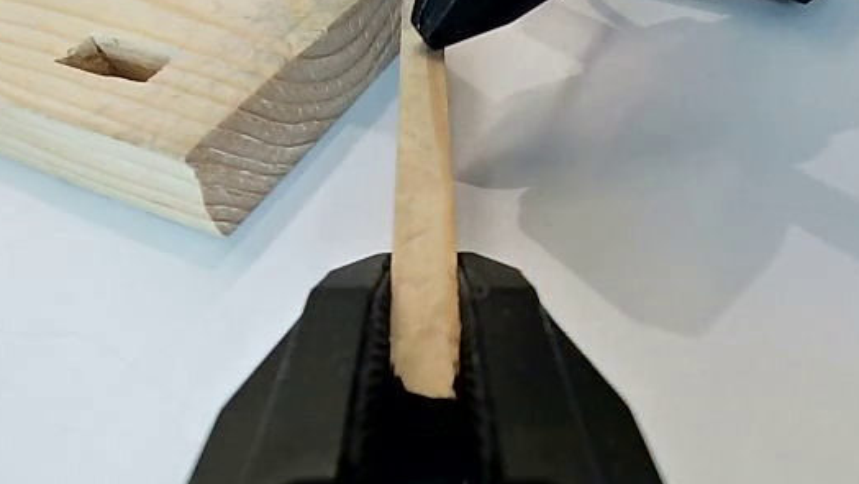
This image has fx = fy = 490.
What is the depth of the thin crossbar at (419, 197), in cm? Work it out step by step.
True span: about 1.1 cm
Edge pixels: (395, 197), (454, 197)
Span in pixels = 454 - 395 = 59 px
Distance = focal length * true span / span in pixels = 490 * 1.1 / 59 = 9.1 cm
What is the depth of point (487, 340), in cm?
6.5
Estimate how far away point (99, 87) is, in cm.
13.1
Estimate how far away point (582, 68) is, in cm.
16.5
